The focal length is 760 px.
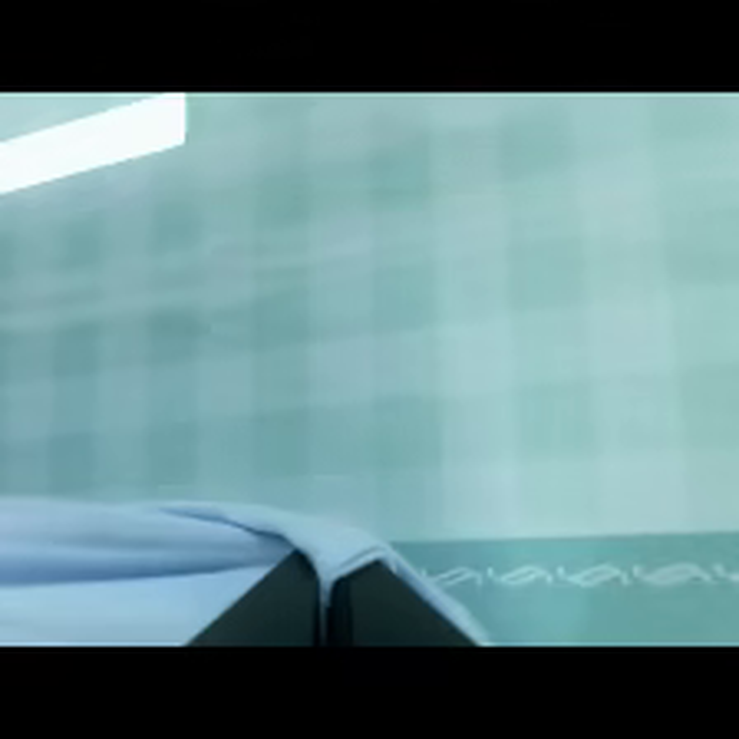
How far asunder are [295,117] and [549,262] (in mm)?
193

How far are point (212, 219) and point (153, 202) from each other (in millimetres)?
51

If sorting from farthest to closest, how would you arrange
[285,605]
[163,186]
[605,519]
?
[163,186] > [605,519] > [285,605]

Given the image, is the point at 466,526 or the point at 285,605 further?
the point at 466,526

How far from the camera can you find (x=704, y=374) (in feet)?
1.23

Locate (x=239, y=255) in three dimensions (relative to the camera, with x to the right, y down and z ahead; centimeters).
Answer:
(-5.3, -10.0, 49.0)

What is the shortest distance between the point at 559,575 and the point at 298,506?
150 millimetres

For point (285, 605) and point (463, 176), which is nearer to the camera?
point (285, 605)

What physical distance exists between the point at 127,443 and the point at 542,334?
10.63 inches

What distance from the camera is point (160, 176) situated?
1.715 feet

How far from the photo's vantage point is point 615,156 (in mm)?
407

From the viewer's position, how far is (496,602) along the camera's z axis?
38.9 centimetres

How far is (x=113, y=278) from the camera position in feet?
1.72

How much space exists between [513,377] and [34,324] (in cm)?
34.2

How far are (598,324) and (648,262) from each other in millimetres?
40

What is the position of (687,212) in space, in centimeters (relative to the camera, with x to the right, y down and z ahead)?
(18.9, -10.2, 39.0)

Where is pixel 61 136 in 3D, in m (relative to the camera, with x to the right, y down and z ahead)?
(-0.192, -0.202, 0.560)

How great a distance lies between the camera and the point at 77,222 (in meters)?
0.54

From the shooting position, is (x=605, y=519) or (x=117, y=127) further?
(x=117, y=127)

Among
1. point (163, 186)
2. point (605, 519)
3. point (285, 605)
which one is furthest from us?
point (163, 186)

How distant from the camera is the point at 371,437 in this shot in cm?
43.4

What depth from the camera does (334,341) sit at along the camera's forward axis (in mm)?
453

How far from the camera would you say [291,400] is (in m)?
0.46
